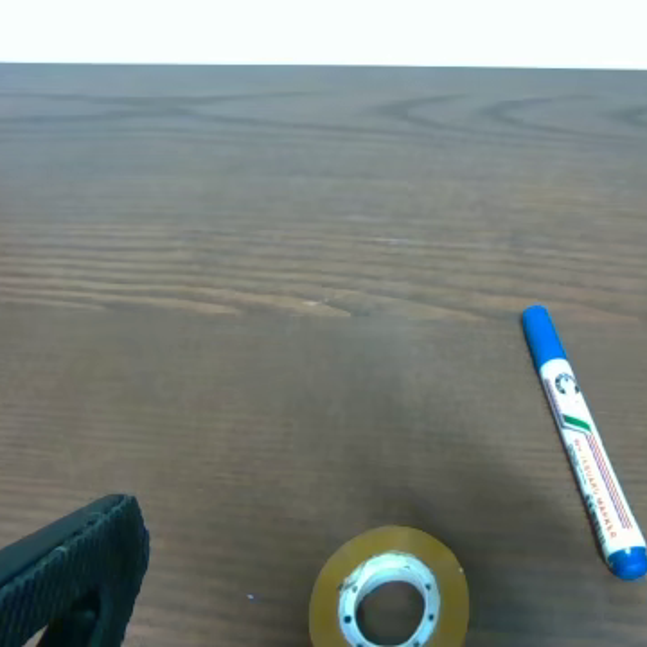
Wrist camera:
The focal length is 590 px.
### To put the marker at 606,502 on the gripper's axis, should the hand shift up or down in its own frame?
down

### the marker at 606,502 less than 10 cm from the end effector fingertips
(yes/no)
no

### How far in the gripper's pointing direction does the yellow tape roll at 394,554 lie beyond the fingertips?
0.083 m

